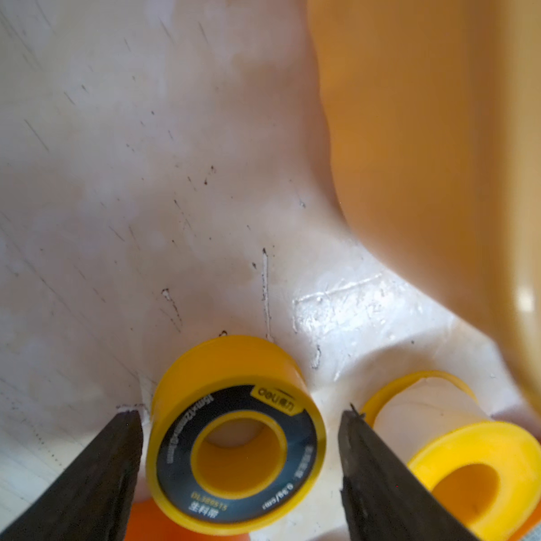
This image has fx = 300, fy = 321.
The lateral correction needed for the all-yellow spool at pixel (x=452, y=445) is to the right.
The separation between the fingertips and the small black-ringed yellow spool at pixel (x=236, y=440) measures 0.4 centimetres.
